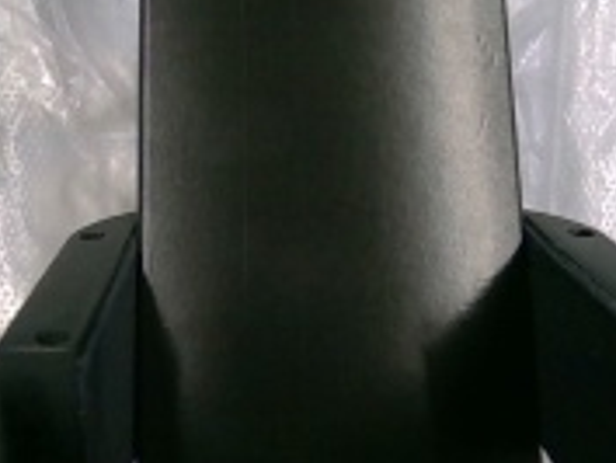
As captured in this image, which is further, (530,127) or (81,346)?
(530,127)

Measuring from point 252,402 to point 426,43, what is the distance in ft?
0.15

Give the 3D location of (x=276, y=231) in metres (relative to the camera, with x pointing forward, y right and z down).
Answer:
(0.086, -0.004, 0.000)

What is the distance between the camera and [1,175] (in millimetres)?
129

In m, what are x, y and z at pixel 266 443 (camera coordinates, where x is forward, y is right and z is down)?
(0.081, -0.005, 0.023)

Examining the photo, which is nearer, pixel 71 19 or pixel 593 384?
pixel 593 384

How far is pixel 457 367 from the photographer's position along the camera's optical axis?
85 millimetres

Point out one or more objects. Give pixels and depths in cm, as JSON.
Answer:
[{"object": "long dark rectangular bar", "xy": [321, 147], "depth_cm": 8.8}]

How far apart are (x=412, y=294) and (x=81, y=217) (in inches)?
2.83

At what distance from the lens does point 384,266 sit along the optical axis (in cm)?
8.6

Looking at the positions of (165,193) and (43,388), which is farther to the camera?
(165,193)

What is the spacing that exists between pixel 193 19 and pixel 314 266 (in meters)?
0.03

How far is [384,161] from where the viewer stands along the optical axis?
0.09 meters

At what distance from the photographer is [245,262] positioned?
3.35 inches

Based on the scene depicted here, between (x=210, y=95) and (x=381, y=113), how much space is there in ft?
0.07

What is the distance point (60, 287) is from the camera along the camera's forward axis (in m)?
0.08

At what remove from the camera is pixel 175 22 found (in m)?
0.09

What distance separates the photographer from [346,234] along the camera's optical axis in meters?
0.09
